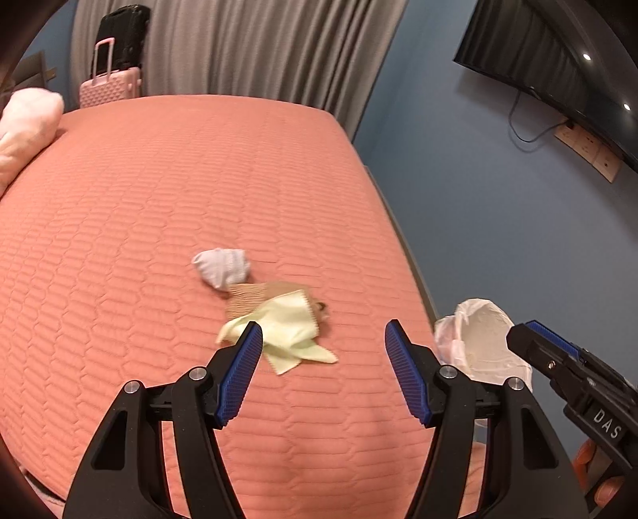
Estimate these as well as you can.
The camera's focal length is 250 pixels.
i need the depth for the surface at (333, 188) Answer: Maybe 53.9 cm.
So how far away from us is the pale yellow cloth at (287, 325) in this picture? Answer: Roughly 26.4 cm from the viewpoint.
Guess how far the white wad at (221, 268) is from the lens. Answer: The camera is 27.9 cm from the white wad at (221, 268).
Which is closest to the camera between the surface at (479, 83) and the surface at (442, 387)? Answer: The surface at (442, 387), I think.
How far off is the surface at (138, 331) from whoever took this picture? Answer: I'd estimate 22.3 cm.
